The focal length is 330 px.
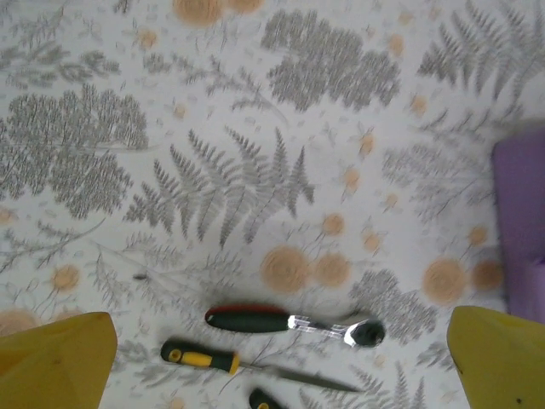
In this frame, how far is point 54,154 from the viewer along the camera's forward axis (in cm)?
26.3

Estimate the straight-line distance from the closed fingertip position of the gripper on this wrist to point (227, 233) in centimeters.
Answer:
18.9

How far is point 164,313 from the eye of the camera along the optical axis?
269mm

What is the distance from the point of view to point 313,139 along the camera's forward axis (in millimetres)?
289

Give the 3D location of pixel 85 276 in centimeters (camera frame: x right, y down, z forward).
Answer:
(-15.1, 5.7, 26.2)

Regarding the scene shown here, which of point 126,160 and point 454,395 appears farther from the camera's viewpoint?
point 454,395

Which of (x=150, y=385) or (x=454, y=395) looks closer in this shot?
(x=150, y=385)

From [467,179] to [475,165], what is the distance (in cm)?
1.6

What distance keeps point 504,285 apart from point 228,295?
0.25m

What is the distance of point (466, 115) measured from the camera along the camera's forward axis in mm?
308

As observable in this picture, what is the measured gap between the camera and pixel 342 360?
28.5 cm

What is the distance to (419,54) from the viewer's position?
1.001ft

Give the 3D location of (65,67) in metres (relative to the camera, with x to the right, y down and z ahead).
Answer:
(-0.170, -0.111, 0.267)

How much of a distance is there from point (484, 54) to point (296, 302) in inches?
11.46

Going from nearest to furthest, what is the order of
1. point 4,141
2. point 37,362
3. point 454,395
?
point 37,362
point 4,141
point 454,395

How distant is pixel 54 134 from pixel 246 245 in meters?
0.18

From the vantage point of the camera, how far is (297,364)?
280mm

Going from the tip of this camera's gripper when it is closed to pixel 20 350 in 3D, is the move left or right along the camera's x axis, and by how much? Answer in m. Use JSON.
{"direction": "left", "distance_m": 0.058}

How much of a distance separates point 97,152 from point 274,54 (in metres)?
0.17

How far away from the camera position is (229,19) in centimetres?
28.5

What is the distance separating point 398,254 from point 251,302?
0.14m

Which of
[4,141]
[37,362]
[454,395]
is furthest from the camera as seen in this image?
[454,395]

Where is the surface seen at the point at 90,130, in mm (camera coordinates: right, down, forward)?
(-150, -60, 267)

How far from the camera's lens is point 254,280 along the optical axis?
27.8cm

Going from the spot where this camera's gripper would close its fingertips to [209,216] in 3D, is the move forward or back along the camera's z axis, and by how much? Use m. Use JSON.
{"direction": "forward", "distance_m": 0.182}

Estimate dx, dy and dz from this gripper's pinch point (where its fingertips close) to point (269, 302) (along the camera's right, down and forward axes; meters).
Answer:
(-0.007, 0.048, 0.185)

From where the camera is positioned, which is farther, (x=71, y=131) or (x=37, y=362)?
(x=71, y=131)
